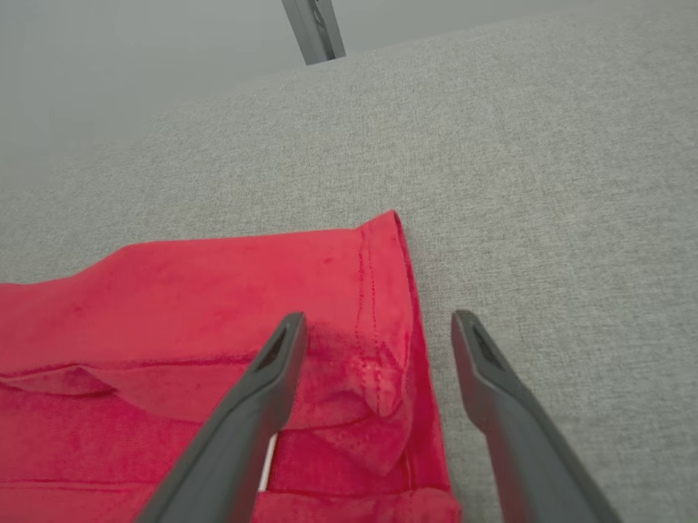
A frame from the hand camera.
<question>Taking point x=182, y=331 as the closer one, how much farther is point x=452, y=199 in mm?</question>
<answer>39 millimeters.</answer>
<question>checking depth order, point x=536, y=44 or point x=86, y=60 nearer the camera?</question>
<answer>Point x=536, y=44.</answer>
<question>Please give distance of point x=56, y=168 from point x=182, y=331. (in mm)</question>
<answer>286 millimeters.</answer>
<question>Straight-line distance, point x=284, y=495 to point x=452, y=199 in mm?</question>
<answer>137 millimeters.</answer>
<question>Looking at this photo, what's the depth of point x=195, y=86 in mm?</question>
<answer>631 millimeters.</answer>
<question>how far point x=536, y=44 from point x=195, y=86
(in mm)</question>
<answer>559 millimeters.</answer>
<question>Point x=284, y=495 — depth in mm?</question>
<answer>107 millimeters.</answer>
